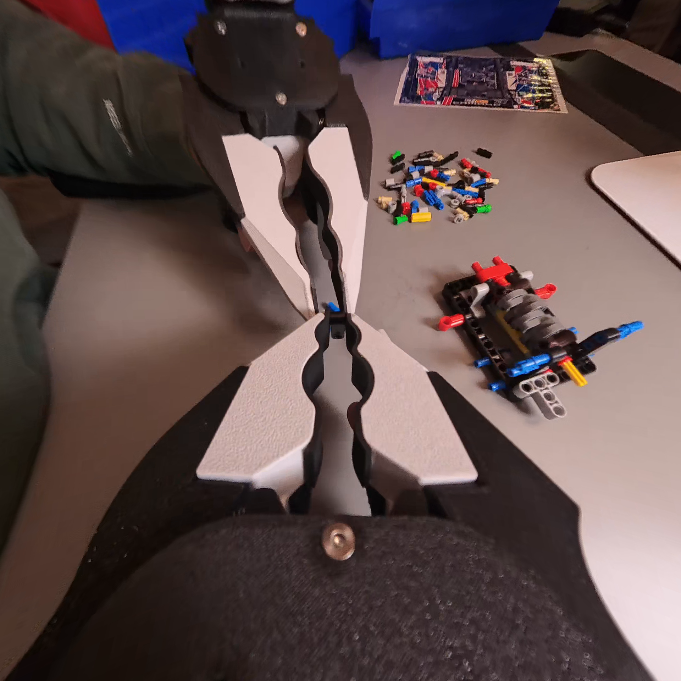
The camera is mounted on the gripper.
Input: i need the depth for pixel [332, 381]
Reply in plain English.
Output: The camera is 18.0 centimeters from pixel [332, 381].
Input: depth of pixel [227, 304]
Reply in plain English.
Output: Approximately 21.3 centimeters.
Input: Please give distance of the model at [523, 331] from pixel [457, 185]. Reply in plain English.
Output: roughly 17.3 centimeters
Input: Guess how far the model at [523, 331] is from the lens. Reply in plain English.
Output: Estimated at 16.6 centimeters.
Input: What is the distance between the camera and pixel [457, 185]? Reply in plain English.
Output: Looks like 26.7 centimeters.
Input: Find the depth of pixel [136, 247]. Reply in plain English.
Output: The depth is 24.8 centimeters.
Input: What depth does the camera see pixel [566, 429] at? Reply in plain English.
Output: 16.0 centimeters.
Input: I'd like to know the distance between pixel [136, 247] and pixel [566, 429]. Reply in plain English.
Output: 34.2 centimeters
